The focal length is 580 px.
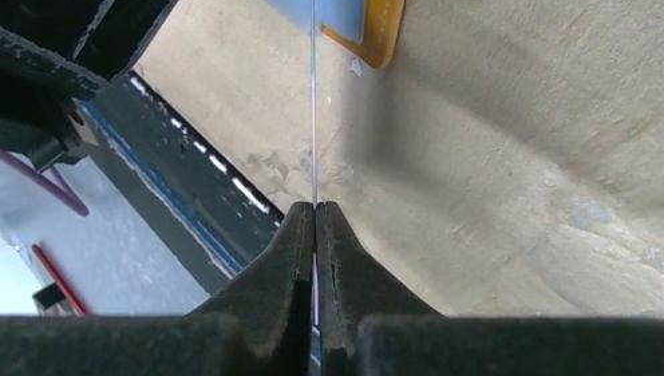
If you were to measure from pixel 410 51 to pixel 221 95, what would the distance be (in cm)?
11.5

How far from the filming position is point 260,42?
220mm

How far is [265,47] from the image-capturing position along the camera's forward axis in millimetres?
219

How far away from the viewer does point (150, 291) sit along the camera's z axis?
0.452 metres

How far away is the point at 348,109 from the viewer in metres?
0.203

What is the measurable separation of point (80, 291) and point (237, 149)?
462 millimetres

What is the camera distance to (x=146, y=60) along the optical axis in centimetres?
29.7

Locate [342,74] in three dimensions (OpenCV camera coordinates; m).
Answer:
(0.003, -0.039, 0.196)

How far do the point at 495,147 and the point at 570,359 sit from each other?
5.42 inches

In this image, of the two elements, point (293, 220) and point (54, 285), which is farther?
point (54, 285)

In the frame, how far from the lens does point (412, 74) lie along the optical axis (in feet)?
0.571

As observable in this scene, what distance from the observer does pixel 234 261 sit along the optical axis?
0.322 meters

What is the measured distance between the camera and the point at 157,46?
281 mm

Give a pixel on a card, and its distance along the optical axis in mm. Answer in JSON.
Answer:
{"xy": [313, 117], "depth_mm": 218}

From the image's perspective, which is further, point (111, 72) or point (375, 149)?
point (375, 149)

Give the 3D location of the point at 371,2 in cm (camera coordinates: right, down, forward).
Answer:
(1.1, -5.3, 16.3)

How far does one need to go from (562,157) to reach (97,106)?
306 millimetres
